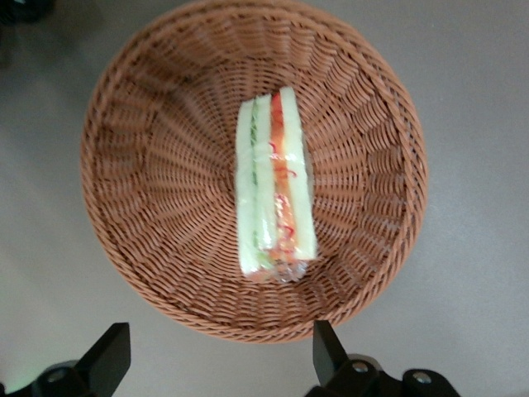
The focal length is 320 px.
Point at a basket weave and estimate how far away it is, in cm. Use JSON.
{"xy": [159, 150], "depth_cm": 30.5}
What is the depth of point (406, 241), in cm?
25.7
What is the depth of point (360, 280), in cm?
28.0
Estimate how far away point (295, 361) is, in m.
0.362
